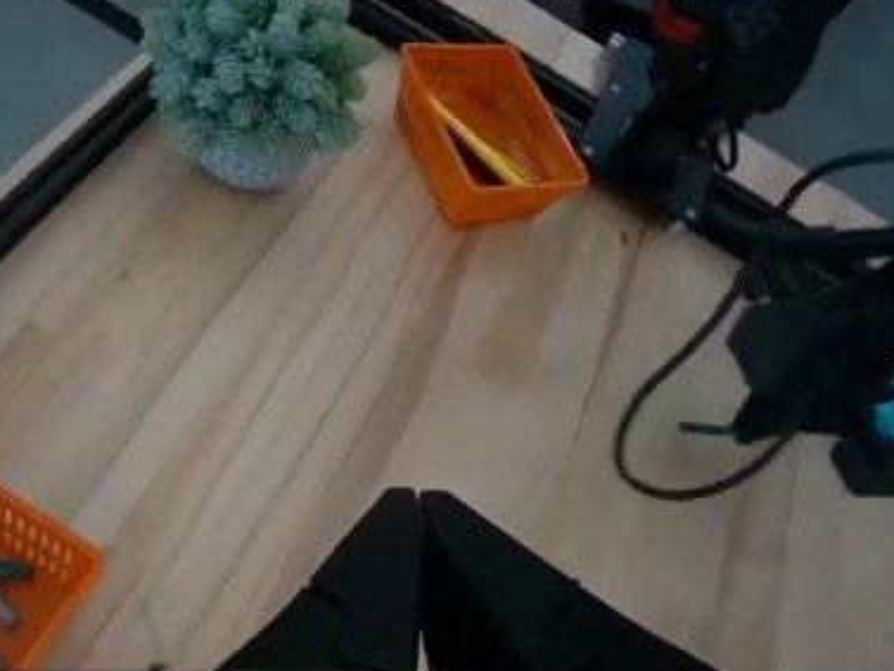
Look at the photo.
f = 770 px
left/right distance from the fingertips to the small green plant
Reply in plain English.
My estimate is 2.9 inches to the left.
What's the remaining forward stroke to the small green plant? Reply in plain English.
Something like 16.1 inches.
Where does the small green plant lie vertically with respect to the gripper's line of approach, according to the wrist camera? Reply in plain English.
Jog 3.9 inches up.
